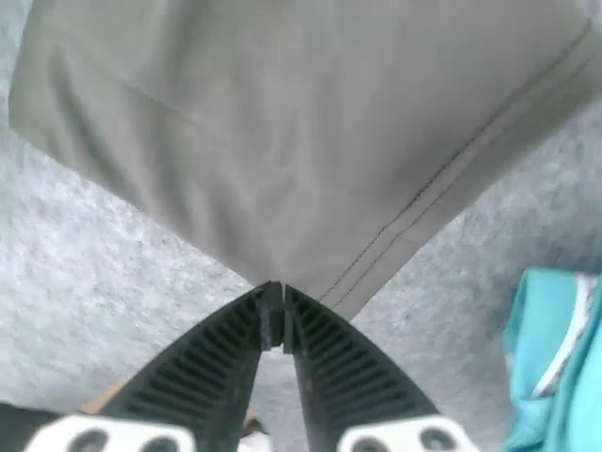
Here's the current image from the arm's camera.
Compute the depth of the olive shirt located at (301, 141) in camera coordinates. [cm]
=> About 18.8 cm from the camera.
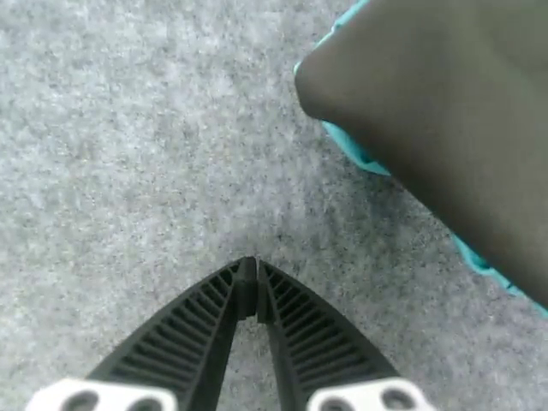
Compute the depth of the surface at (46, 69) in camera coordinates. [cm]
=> About 14.0 cm from the camera.
